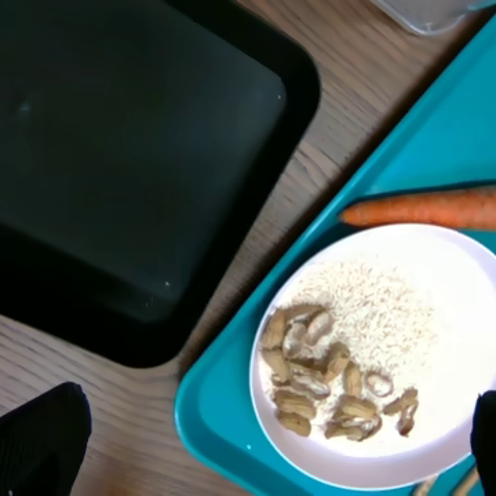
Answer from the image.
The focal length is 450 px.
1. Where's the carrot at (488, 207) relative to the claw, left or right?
Right, I think.
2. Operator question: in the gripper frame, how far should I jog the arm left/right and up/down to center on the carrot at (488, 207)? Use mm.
To center the carrot at (488, 207) on the tool axis, the gripper moves 125 millimeters to the right and 23 millimeters down.
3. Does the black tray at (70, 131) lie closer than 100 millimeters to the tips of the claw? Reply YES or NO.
NO.
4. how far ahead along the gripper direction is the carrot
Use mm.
Around 182 millimeters to go.
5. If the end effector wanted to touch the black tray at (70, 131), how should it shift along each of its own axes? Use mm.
Move the gripper 114 millimeters to the left, 24 millimeters up and 173 millimeters forward.
